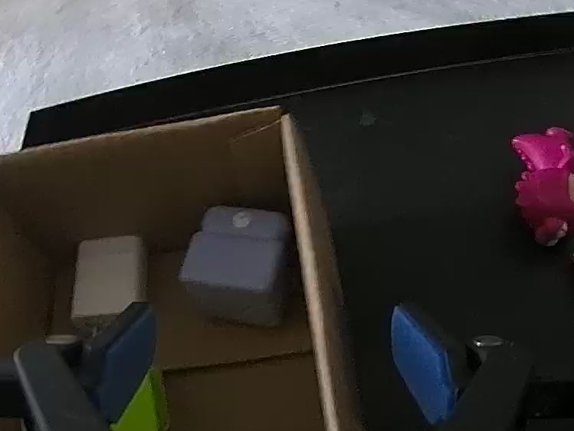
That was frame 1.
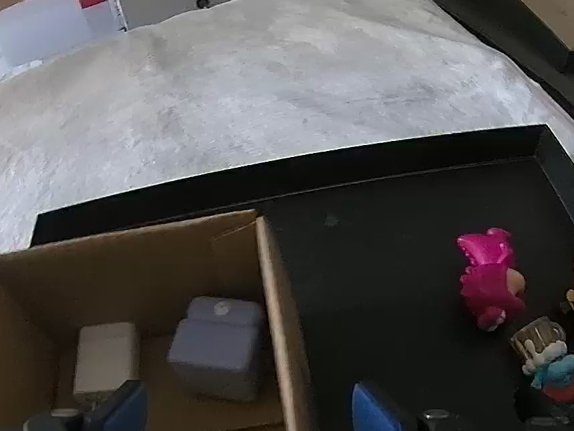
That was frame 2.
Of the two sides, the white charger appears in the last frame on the left.
